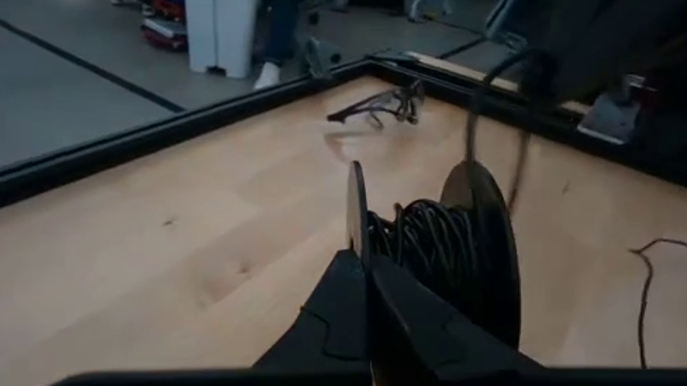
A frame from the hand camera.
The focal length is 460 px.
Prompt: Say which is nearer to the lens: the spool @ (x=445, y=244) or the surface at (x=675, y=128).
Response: the spool @ (x=445, y=244)

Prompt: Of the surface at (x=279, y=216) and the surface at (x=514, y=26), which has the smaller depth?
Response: the surface at (x=279, y=216)

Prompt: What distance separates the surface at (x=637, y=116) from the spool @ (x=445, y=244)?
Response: 56.0 cm

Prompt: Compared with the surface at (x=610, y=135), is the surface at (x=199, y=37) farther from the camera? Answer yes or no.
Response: yes

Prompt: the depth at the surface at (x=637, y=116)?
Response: 57.1 cm

